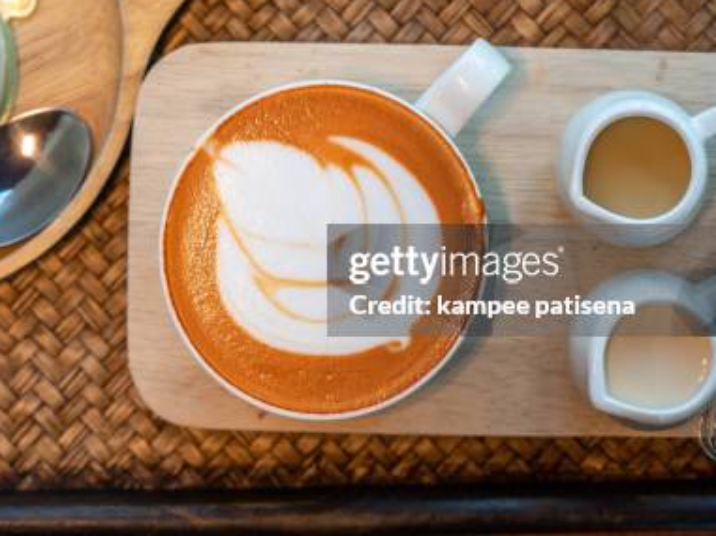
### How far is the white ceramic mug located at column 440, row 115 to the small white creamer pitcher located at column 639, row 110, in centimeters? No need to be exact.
6 centimeters

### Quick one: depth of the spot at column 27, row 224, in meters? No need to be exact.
0.54 meters

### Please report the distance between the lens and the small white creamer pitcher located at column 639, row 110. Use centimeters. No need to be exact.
49 centimeters

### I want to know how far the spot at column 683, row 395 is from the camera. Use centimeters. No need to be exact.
50 centimeters

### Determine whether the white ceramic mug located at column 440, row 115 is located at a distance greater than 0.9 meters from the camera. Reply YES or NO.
NO

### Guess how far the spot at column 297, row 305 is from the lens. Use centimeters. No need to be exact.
50 centimeters

